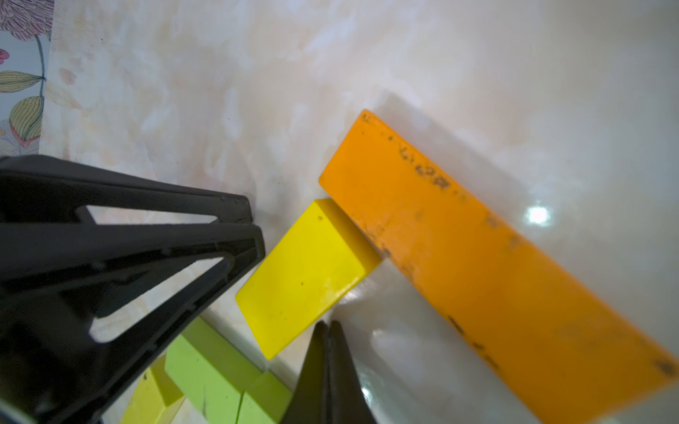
The TCP, moving up or down in the tool frame to center on the short yellow block at <324, 257>, needs to go 4 centimeters up.
Relative to the end effector, the orange block at <578, 364> falls on the right.
